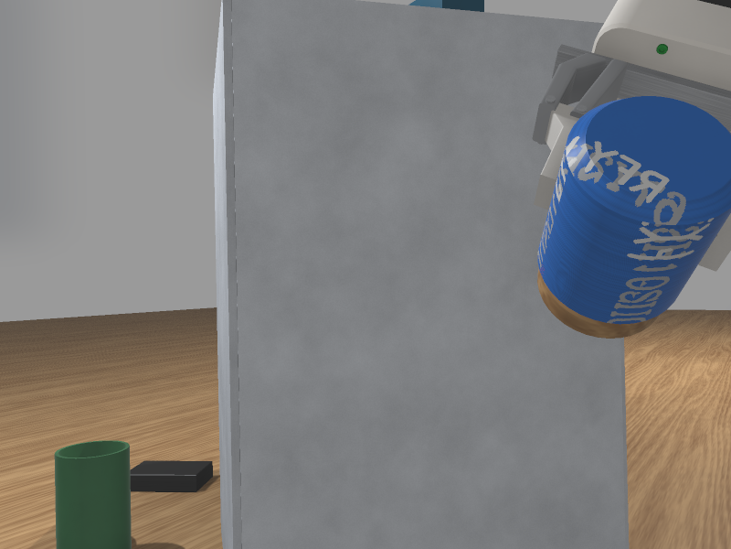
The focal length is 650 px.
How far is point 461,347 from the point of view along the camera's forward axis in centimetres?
47.5

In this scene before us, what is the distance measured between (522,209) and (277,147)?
0.189 m

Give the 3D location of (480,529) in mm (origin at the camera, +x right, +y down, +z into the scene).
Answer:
(85, 188, 477)

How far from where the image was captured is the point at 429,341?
469mm

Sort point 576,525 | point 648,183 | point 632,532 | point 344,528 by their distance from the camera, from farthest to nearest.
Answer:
point 632,532 → point 576,525 → point 344,528 → point 648,183

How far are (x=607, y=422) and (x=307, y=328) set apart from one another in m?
0.249

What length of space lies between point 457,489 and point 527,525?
0.214ft

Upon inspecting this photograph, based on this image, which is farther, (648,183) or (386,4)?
(386,4)

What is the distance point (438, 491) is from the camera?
1.540 feet

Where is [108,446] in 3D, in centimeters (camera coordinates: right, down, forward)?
(-25.6, 17.1, 64.3)

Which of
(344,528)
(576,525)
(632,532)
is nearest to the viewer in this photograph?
(344,528)

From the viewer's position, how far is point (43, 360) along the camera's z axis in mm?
2295

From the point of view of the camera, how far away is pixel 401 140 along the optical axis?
0.466 meters

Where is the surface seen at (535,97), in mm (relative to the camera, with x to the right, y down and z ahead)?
(130, -135, 493)

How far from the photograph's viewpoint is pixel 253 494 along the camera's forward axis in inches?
17.16

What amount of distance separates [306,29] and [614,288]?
0.966 ft

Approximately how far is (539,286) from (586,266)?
2.11 inches

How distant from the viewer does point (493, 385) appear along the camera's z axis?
482mm

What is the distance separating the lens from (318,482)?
447 millimetres

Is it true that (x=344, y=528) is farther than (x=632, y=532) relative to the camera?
No

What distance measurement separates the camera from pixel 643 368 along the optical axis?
1797mm

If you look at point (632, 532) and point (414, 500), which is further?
point (632, 532)

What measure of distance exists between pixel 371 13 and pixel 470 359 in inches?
10.22
